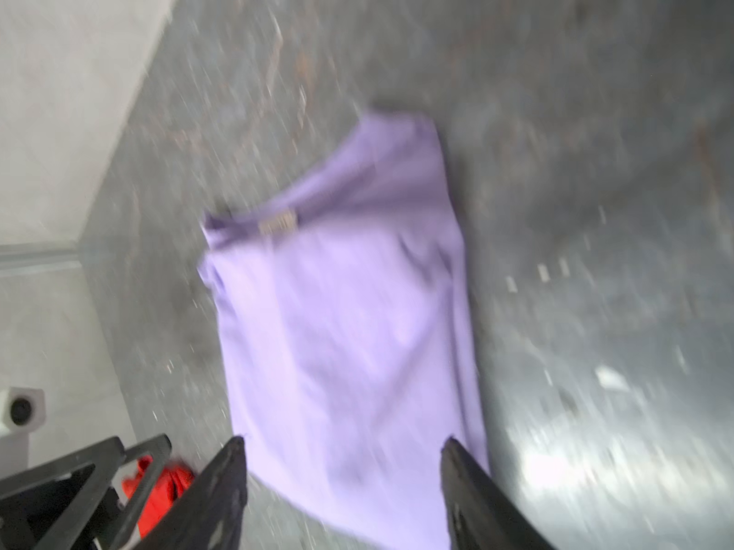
How far are the tips of the gripper jaws from the lilac t-shirt near (334, 272), in millimeters? Return JSON. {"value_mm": 87}
